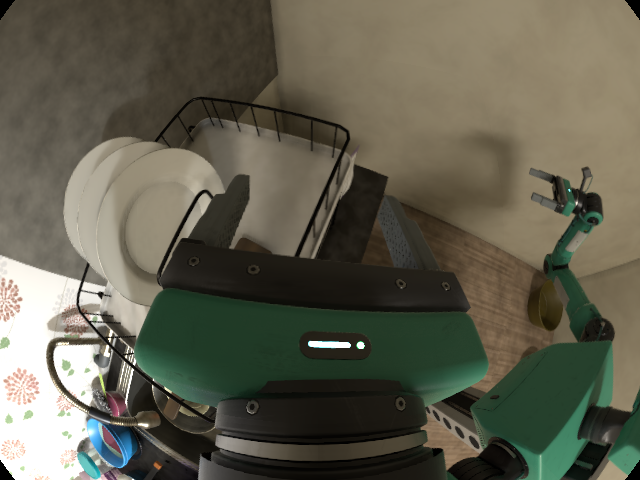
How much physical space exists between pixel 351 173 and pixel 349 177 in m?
0.013

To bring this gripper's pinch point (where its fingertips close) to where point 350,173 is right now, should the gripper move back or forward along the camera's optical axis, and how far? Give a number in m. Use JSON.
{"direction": "forward", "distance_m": 0.444}

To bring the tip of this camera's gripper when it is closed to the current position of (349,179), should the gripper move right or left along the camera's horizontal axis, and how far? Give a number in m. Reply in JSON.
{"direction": "right", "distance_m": 0.083}

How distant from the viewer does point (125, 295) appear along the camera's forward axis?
195 millimetres

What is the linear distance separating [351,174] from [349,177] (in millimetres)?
13

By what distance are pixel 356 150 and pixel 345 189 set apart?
118 millimetres

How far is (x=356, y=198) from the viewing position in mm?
696

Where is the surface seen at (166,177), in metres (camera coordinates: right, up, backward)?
(-0.178, 0.073, -0.225)

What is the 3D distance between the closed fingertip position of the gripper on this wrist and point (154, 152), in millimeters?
187

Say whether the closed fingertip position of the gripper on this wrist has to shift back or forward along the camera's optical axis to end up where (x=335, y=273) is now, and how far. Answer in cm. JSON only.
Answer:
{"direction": "back", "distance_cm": 8.5}

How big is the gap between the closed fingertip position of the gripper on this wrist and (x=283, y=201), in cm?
21.6

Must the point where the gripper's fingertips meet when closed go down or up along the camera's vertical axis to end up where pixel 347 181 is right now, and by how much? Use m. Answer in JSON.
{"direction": "up", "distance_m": 0.126}

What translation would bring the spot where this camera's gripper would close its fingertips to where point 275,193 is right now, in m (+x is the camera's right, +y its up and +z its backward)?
(-0.070, 0.045, -0.210)

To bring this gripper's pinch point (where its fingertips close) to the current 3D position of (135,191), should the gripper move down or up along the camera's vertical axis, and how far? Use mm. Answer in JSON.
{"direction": "up", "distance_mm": 20}

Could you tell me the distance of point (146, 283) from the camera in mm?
225

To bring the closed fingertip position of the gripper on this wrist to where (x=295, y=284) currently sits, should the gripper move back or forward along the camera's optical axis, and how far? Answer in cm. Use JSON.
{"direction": "back", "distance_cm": 9.1}

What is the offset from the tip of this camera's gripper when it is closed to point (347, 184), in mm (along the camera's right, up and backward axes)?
(78, 121, -466)

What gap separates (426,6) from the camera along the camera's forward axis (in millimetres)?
429

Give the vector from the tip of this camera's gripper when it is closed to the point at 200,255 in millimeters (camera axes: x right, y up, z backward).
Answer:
(-38, -36, 90)

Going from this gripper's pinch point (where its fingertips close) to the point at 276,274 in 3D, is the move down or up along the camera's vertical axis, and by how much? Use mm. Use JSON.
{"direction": "down", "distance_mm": 42}
